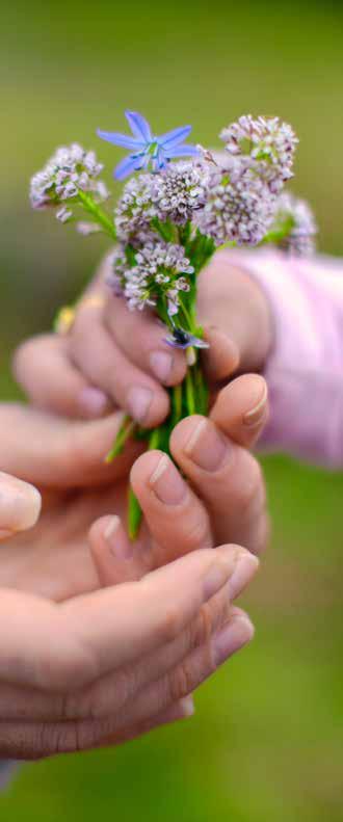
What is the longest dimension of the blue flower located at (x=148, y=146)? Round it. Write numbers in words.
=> One inch.
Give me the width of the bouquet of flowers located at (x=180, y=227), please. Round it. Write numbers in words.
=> Three inches.
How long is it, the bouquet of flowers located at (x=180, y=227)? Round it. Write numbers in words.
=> Five inches.
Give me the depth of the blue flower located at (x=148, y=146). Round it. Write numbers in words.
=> Thirteen inches.
